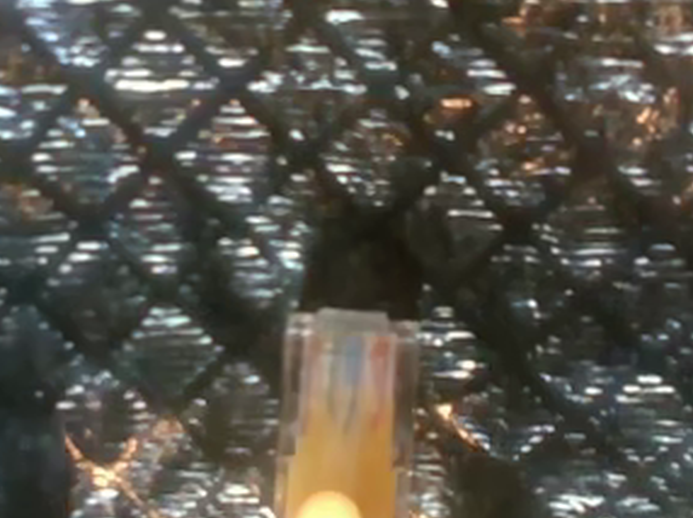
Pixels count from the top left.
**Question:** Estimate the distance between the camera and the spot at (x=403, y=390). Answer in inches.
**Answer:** 5.1 inches

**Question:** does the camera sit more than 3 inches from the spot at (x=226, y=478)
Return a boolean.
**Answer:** true

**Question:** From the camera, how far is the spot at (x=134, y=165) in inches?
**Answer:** 4.9 inches

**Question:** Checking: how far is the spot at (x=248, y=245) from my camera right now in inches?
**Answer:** 5.0 inches

